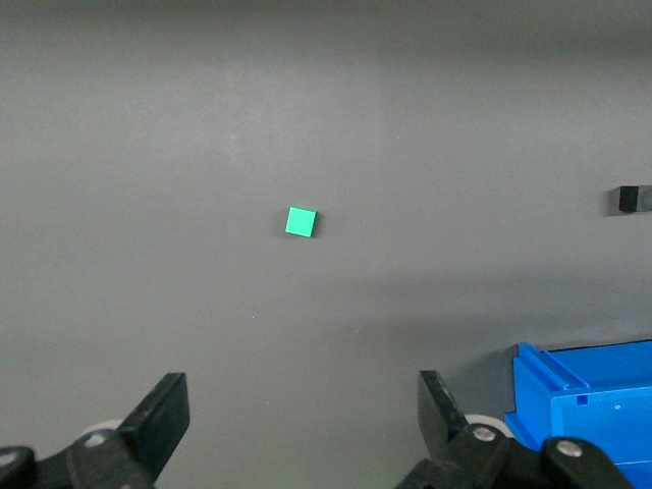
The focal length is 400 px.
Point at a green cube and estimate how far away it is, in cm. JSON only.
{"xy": [301, 220], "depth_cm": 54.4}
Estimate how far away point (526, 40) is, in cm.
52.7
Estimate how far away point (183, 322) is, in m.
0.607
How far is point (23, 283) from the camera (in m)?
0.602
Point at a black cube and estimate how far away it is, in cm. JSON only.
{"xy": [634, 198], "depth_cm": 53.4}
